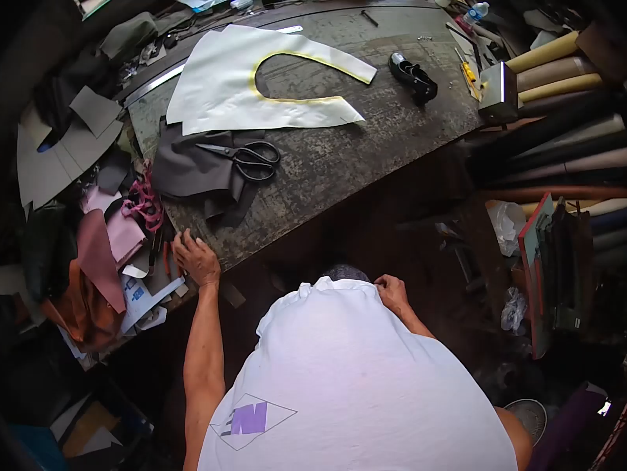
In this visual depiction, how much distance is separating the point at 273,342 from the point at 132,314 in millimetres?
483

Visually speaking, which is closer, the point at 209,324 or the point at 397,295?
the point at 209,324

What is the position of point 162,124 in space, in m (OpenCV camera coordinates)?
(-0.417, -0.313, 0.517)

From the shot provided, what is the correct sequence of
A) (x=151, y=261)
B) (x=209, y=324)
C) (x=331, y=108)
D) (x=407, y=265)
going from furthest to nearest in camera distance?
1. (x=407, y=265)
2. (x=331, y=108)
3. (x=151, y=261)
4. (x=209, y=324)

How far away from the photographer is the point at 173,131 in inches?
20.67

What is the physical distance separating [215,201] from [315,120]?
0.33m

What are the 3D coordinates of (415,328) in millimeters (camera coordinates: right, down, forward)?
(221, 200, 458)

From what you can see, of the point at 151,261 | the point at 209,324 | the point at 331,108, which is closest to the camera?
the point at 209,324

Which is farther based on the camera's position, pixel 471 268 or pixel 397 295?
pixel 471 268

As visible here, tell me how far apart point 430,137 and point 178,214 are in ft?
2.50

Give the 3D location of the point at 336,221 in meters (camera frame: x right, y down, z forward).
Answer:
(0.121, -0.075, 1.273)

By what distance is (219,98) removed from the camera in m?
0.54

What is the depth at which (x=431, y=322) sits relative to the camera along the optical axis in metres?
1.59

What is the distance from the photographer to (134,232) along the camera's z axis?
497 millimetres

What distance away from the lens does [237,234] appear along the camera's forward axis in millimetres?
564

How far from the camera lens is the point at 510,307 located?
0.92m

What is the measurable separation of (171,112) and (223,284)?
94.5cm

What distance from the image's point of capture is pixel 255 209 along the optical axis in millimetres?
572

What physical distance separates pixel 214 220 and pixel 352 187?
0.36 metres

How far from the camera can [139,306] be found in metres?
0.52

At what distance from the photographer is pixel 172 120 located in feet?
1.69

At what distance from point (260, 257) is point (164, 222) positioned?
0.73 meters

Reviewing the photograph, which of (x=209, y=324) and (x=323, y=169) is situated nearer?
(x=209, y=324)
